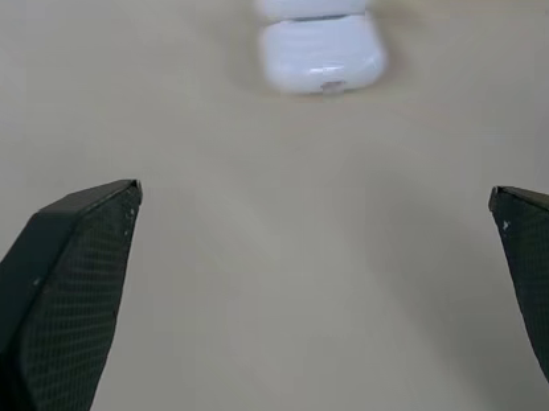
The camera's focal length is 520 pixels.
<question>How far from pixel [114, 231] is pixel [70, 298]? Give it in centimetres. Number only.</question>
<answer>2</answer>
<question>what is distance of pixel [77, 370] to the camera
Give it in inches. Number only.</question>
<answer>3</answer>
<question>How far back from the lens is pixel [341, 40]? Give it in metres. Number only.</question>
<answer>0.21</answer>
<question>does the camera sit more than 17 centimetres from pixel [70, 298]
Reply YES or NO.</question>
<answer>NO</answer>
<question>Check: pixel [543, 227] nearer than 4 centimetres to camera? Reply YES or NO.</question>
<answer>NO</answer>
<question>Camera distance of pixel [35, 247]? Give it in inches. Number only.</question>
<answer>3</answer>
